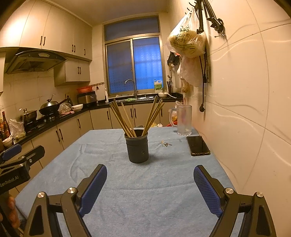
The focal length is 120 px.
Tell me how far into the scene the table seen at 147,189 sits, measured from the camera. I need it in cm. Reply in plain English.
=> Its depth is about 27.3 centimetres.
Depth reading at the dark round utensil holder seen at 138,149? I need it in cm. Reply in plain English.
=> Somewhere near 38.5 centimetres.
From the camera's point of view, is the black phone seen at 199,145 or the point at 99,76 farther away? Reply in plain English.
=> The point at 99,76, it's more distant.
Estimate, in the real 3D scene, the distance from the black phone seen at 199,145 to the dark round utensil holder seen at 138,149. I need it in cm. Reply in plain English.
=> Just about 25.7 centimetres.
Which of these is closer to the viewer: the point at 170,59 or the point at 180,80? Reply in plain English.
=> The point at 180,80 sits closer.
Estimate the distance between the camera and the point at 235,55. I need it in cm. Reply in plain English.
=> Roughly 32.8 centimetres from the viewpoint.
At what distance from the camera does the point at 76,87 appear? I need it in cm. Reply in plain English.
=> 208.3 centimetres or so.
